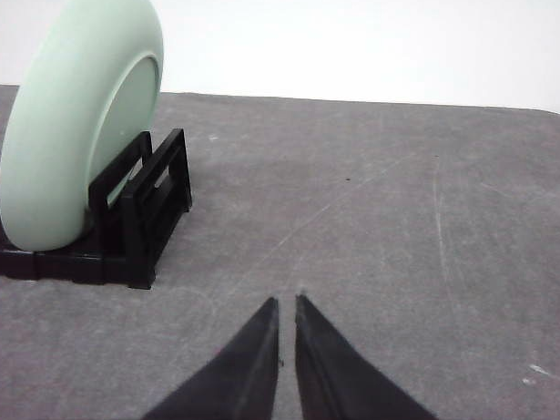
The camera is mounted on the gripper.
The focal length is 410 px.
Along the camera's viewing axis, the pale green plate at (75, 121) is 222mm out.
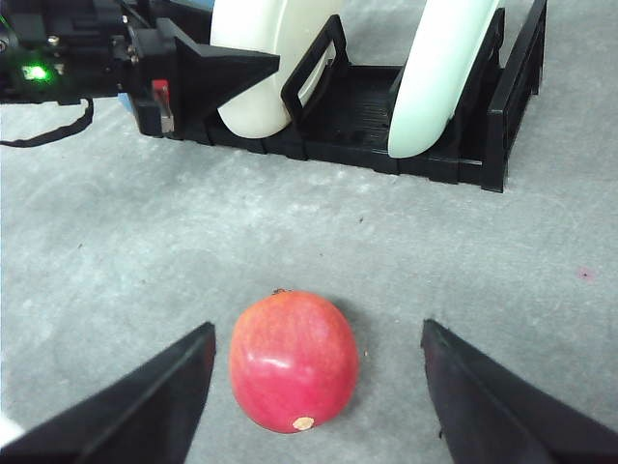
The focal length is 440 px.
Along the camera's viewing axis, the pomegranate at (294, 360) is 228mm out.
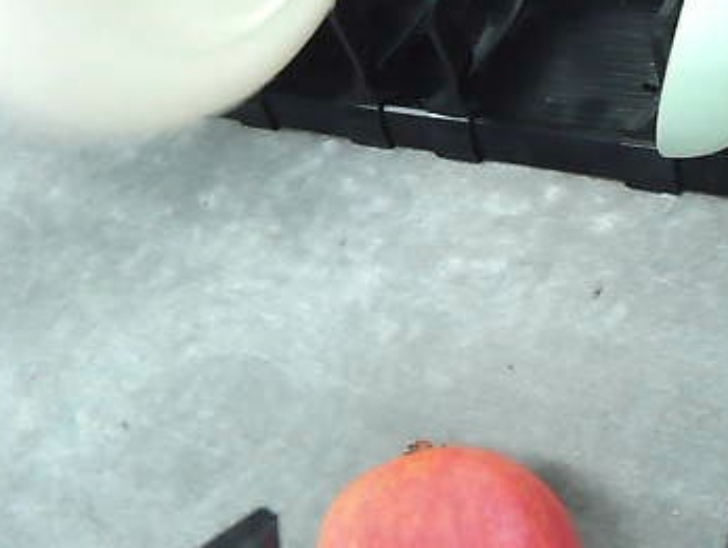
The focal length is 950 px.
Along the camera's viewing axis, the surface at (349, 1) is 393mm out.
